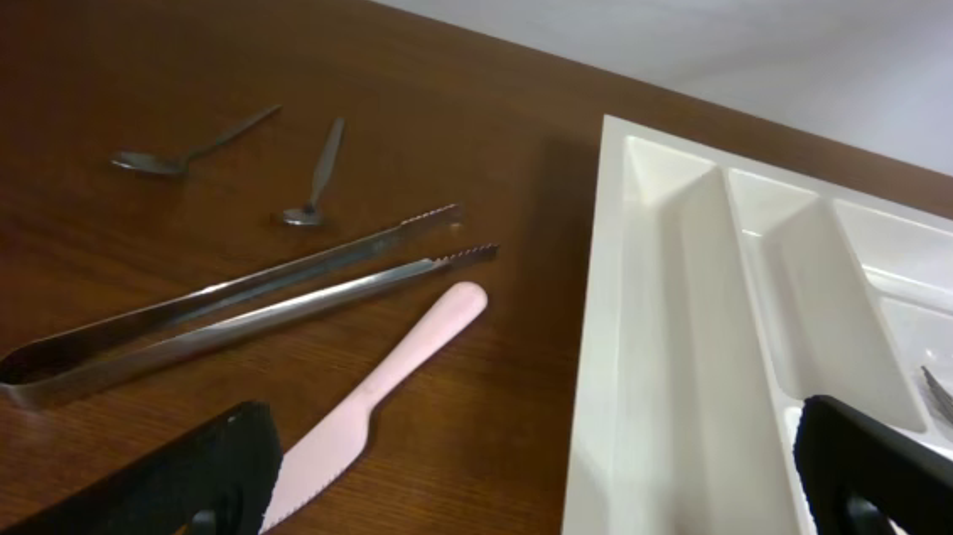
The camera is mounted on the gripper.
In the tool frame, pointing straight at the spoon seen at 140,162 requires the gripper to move down.
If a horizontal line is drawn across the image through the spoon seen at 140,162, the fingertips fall below it.
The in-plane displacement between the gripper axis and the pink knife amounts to 8.8 cm left and 10.7 cm down.
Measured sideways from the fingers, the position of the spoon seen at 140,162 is 23.7 cm left.
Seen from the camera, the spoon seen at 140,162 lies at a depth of 32.0 cm.
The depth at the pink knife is 22.3 cm.
